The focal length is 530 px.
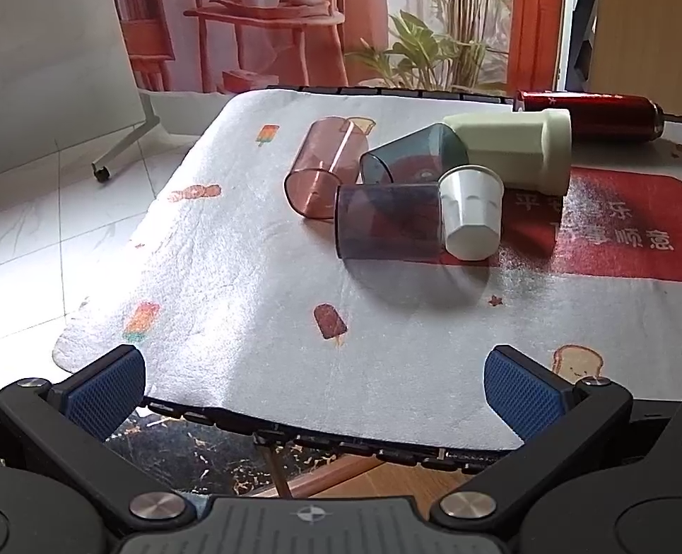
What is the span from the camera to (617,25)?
832mm

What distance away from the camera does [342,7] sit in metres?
1.079

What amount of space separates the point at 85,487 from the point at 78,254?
1379mm

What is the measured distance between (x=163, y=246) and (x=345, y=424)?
263mm

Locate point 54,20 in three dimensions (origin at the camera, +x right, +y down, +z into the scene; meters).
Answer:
(-0.925, -0.813, 1.378)

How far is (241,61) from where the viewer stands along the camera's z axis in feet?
4.235

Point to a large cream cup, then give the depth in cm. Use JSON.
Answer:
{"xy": [516, 149], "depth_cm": 48.0}

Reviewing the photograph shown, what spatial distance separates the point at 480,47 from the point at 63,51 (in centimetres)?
132.5

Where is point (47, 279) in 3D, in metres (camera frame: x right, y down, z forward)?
(-0.749, 0.020, 1.211)

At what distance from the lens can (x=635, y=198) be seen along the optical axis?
51.3cm

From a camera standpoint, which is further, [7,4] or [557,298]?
[7,4]

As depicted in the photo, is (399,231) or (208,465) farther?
(208,465)

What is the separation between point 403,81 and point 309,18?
0.267 m

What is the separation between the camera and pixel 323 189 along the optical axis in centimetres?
48.8

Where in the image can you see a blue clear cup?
(412, 155)

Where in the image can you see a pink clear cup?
(324,166)

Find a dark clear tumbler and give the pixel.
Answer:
(387, 229)

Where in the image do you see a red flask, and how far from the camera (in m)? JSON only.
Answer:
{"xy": [590, 114], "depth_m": 0.559}

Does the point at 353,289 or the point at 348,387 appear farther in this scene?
the point at 353,289

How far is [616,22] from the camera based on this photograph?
830mm

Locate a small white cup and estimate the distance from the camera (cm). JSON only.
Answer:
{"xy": [470, 212], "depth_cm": 43.7}

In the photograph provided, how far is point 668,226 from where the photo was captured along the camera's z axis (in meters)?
0.477

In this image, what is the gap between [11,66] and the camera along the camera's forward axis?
1406mm
